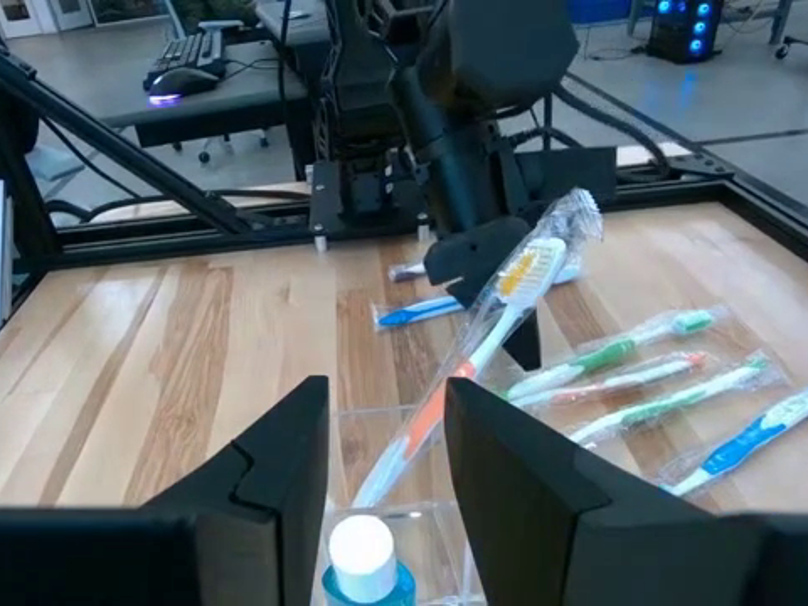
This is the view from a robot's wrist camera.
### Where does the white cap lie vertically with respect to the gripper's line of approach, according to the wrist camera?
Down: 8.5 cm

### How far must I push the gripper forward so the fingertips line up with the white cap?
5.0 cm

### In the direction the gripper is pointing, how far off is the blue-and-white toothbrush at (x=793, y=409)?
18.4 cm

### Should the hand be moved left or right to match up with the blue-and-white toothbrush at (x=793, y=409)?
Right

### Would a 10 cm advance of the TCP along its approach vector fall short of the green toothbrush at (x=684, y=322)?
Yes

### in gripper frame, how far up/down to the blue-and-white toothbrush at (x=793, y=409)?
Down: 11.6 cm

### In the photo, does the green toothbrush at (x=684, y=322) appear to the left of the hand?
No

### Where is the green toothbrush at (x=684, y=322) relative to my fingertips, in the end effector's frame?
Right: 24.5 cm, down: 9.7 cm, forward: 27.3 cm

